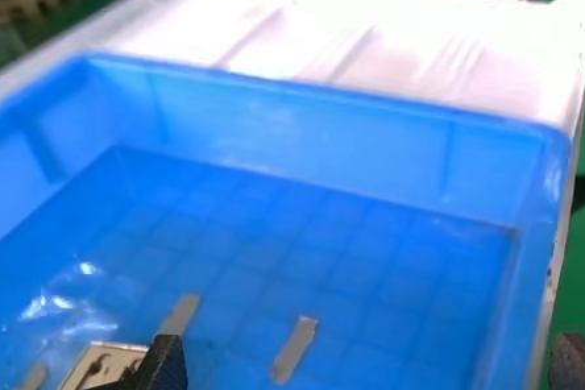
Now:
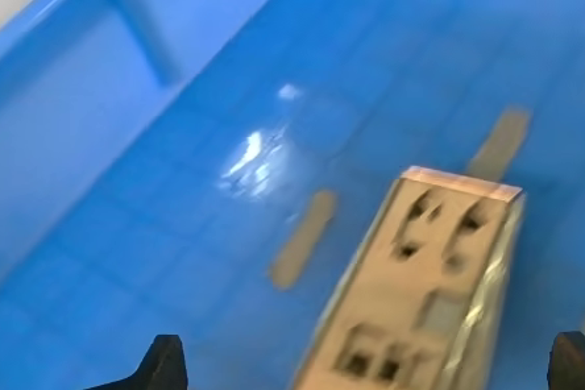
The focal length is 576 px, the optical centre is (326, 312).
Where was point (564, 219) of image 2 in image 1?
[216, 364]
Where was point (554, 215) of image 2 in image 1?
[209, 362]
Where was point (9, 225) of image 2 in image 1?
out of view
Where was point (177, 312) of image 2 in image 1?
out of view
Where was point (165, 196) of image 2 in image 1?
out of view
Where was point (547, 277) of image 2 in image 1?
out of view
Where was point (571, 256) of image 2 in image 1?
out of view
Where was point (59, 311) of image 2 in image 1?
out of view
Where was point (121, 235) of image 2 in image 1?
out of view
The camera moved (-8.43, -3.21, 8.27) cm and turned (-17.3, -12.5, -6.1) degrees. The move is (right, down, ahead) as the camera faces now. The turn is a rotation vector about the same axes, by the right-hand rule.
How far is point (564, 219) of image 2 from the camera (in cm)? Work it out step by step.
Match in image 1: (216, 364)
Lens distortion: small
With the camera's turn undone = (216, 364) rotated by (17.3, 12.5, 6.1) degrees = (347, 183)
Disparity in x = 347 - 564 = -217 px
Pixels from centre = 347 - 326 = 21 px
Depth = (focal length * move right - pixels from centre * move ahead) / disparity = (576 * (-8.43) - 21 * 8.27) / (-217) = (-4855.68 - 173.67) / (-217) = -5029.35 / (-217) = 23.2 cm
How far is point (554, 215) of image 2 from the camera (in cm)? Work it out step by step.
Match in image 1: (209, 362)
Lens distortion: small
With the camera's turn undone = (209, 362) rotated by (17.3, 12.5, 6.1) degrees = (341, 180)
Disparity in x = 341 - 554 = -213 px
Pixels from centre = 341 - 326 = 15 px
Depth = (focal length * move right - pixels from centre * move ahead) / disparity = (576 * (-8.43) - 15 * 8.27) / (-213) = (-4855.68 - 124.05) / (-213) = -4979.73 / (-213) = 23.4 cm
